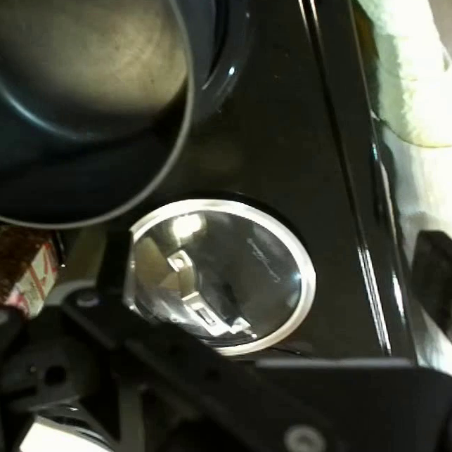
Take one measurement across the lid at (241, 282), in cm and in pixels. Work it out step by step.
Actual span ≈ 17.4 cm
Edges: (131, 230), (308, 314)
Span in pixels = √((308 - 131)² + (314 - 230)²) = 196 px
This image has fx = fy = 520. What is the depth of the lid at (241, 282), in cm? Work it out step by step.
Depth = focal length × actual span / span in pixels = 520 × 17.4 / 196 = 46.2 cm
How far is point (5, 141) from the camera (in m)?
0.378
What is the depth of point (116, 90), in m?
0.365
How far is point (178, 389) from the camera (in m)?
0.082
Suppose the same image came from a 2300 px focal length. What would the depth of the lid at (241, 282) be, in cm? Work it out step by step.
Depth = focal length × actual span / span in pixels = 2300 × 17.4 / 196 = 204.2 cm
